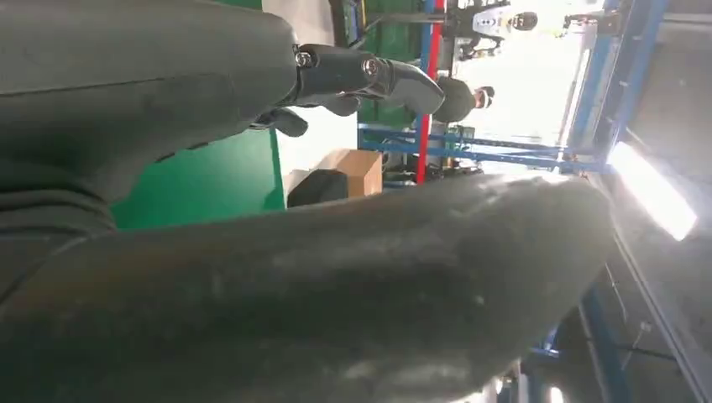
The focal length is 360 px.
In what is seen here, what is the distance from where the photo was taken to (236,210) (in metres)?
0.731

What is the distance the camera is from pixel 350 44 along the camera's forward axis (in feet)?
3.644
